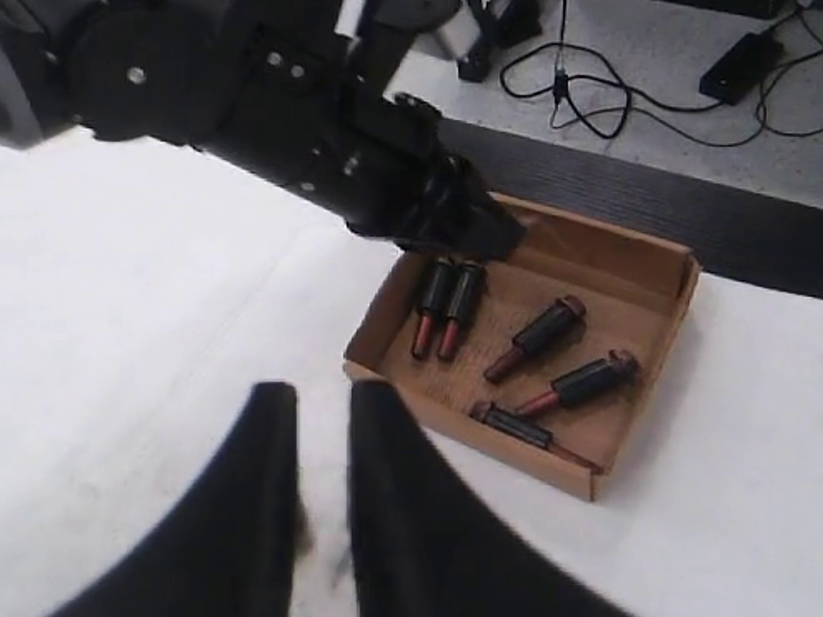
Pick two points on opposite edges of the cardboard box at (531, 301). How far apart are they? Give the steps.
True span ≈ 16.0 cm
Edges: (466, 443), (572, 214)
Span in the image = sqrt((572 - 466)^2 + (443 - 214)^2) = 252 px
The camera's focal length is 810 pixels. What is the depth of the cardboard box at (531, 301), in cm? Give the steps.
Depth = focal length * true span / span in the image = 810 * 16.0 / 252 = 51.4 cm
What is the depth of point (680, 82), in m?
1.647
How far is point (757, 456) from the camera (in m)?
0.436
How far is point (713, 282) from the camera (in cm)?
50.7
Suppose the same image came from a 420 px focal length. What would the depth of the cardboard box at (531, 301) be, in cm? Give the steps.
Depth = focal length * true span / span in the image = 420 * 16.0 / 252 = 26.7 cm
